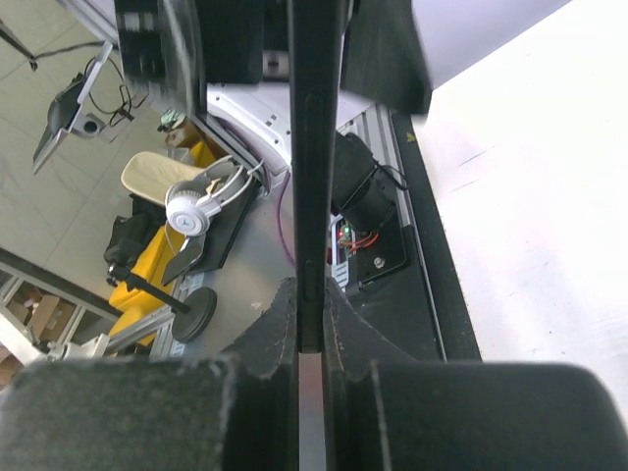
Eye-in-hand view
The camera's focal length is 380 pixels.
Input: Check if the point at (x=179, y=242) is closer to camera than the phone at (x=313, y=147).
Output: Nope
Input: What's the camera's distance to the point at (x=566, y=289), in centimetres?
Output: 32.7 centimetres
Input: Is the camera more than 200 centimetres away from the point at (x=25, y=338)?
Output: Nope
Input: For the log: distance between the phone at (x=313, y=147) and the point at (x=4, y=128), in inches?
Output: 117.0 inches
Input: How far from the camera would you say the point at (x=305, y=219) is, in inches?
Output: 3.6 inches
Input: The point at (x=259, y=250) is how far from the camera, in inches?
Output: 28.1 inches
